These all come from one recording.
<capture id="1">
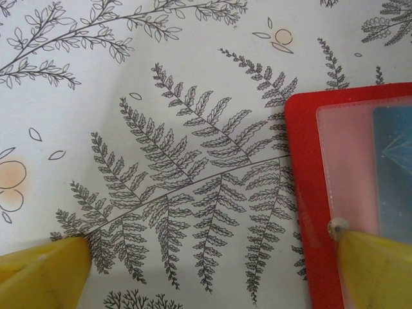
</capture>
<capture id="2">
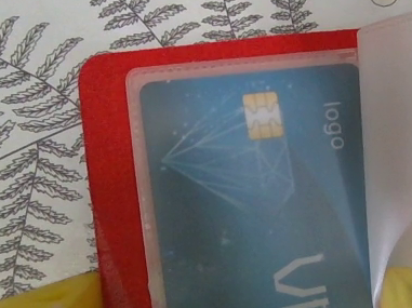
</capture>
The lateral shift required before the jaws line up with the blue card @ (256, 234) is 0.002m right.
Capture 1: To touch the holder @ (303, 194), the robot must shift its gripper 0.035m right, 0.015m up and 0.012m forward.
